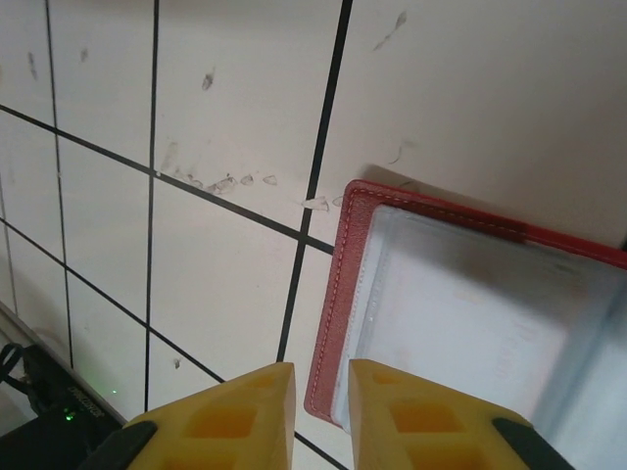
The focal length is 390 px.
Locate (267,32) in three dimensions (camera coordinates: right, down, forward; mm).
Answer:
(-17, -79, 147)

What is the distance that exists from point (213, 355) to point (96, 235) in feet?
0.38

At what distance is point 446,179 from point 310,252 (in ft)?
0.20

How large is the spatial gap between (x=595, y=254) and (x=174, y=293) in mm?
194

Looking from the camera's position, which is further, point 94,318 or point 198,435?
point 94,318

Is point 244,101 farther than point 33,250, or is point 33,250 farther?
point 33,250

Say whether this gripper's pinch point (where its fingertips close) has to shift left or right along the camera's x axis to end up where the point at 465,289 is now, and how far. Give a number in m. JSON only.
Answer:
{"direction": "right", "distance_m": 0.045}

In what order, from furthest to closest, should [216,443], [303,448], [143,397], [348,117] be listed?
[143,397]
[303,448]
[348,117]
[216,443]

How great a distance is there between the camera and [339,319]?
5.95 inches

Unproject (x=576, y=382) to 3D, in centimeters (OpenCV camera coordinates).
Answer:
(7.4, 4.0, 10.7)

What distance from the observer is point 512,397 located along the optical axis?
11.7 centimetres

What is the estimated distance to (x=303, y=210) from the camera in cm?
15.6

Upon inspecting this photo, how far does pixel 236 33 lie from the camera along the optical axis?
15.5 cm

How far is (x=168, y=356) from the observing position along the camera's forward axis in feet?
0.78

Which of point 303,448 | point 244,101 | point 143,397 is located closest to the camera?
point 244,101

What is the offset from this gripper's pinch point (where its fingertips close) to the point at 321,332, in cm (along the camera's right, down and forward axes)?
(0.1, 0.4, 6.6)

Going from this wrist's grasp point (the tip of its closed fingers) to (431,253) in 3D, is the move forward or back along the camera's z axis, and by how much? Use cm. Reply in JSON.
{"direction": "forward", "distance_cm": 2.9}

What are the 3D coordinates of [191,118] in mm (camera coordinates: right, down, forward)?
(-57, -56, 179)

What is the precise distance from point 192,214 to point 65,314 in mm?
195

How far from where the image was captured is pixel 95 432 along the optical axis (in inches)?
11.81

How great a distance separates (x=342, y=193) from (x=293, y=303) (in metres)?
0.06

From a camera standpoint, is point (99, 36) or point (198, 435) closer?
point (198, 435)

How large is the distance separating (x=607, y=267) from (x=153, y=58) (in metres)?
0.20

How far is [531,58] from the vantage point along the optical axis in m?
0.10

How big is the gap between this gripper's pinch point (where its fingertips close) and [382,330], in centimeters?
5.2

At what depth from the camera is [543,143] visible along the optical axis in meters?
0.11

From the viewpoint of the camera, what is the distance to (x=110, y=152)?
22.2 centimetres
